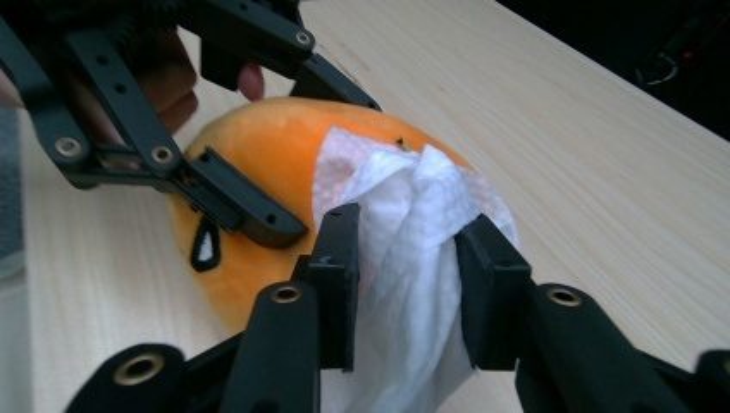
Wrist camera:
Looking at the wipe at (405, 215) and the plush at (259, 147), what sits nearer the lens is the wipe.
In camera coordinates, pixel (603, 377) has a depth of 1.9 inches.
The camera is separated from pixel (426, 109) by 13.8 inches.
The camera is separated from pixel (438, 308) by 3.2 inches.
The distance separating the plush at (259, 147) and the wipe at (405, 215) is roughly 2.0 inches.
In camera coordinates, pixel (624, 190) has a depth of 12.3 inches.
The 3D distance between pixel (624, 190) and pixel (603, 377) comes to 12.8 inches.
The distance from the camera to pixel (486, 169) comes out to 12.0 inches.
